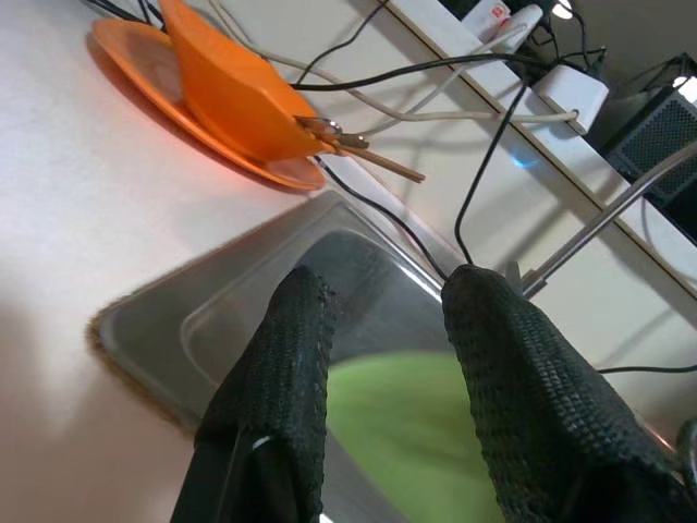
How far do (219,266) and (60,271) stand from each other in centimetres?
7.6

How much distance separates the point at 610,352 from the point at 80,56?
69.3 cm

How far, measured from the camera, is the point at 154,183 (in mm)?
237

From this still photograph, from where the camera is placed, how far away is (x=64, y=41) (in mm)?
291

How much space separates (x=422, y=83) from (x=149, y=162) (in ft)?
1.31

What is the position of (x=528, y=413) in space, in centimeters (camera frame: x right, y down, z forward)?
(2.5, 2.1, 6.2)

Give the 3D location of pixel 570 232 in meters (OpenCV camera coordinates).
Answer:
(0.290, -0.041, 0.583)

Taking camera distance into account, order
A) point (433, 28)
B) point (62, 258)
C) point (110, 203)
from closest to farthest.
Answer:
1. point (62, 258)
2. point (110, 203)
3. point (433, 28)

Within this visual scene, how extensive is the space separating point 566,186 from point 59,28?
0.55 m

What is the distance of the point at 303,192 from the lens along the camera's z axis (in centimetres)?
42.6

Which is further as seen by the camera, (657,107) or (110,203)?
(657,107)

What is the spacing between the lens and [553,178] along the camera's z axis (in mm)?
562

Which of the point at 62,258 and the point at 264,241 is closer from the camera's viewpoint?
the point at 62,258

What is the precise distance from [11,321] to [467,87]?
53.3 cm

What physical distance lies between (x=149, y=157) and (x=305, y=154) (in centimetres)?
13.9

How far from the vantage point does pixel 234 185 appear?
12.31 inches

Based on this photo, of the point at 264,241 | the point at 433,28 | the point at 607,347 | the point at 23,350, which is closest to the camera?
the point at 23,350

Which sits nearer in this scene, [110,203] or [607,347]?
[110,203]

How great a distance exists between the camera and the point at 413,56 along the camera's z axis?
1.772 feet

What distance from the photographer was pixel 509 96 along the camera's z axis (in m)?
0.52

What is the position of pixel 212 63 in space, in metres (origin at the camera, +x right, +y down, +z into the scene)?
(-0.093, -0.134, 0.295)

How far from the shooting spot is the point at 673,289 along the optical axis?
583mm

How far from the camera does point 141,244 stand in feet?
0.62
